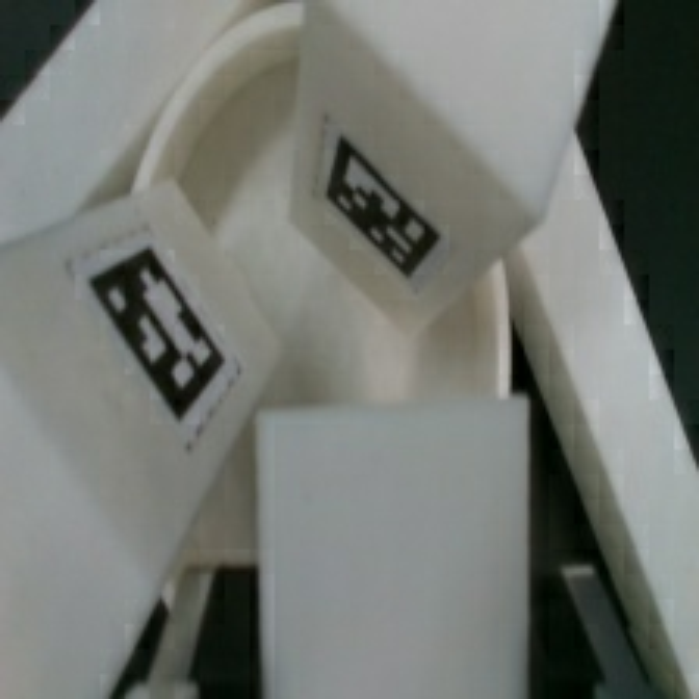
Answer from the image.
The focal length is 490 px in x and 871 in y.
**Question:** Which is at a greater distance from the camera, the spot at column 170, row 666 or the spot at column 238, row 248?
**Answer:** spot at column 238, row 248

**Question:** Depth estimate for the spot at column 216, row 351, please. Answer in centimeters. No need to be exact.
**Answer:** 10

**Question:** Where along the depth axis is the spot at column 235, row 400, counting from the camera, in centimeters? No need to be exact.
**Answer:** 10

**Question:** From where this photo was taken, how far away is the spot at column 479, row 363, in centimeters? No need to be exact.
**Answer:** 14

